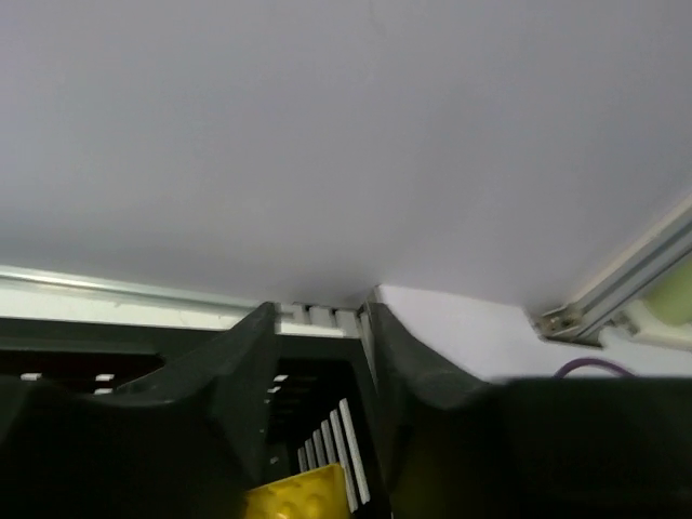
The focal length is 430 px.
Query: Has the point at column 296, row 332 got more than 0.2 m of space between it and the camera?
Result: yes
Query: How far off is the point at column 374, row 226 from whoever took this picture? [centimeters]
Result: The distance between the lens and the point at column 374, row 226 is 41.1 cm.
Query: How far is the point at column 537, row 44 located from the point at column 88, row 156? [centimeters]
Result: The direct distance between the point at column 537, row 44 and the point at column 88, row 156 works out to 34.2 cm.
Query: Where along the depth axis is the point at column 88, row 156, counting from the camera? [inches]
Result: The camera is separated from the point at column 88, row 156 by 12.2 in.
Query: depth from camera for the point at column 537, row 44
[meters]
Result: The estimated depth of the point at column 537, row 44 from the camera is 0.311 m.
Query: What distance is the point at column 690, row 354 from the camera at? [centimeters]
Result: Looking through the camera, the point at column 690, row 354 is about 68.4 cm away.
